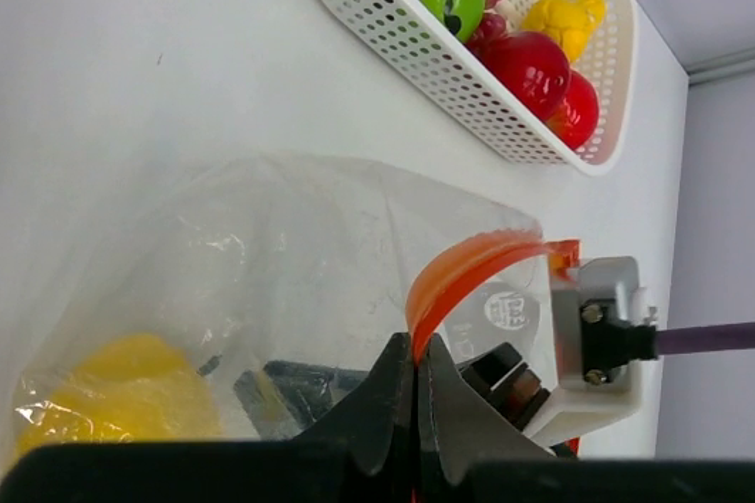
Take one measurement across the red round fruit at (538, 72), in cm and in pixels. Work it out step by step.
Actual span ~ 6.7 cm
Endpoints: (503, 37), (563, 97)
Span in the image = sqrt((563 - 503)**2 + (97 - 37)**2) = 85 px
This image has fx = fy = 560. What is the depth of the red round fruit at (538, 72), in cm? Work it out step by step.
Depth = focal length * actual span / span in the image = 560 * 6.7 / 85 = 44.1 cm
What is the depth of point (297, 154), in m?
0.373
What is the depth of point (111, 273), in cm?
29.1
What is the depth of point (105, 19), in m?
0.291
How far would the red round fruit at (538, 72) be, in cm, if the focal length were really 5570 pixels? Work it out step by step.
Depth = focal length * actual span / span in the image = 5570 * 6.7 / 85 = 439.0 cm
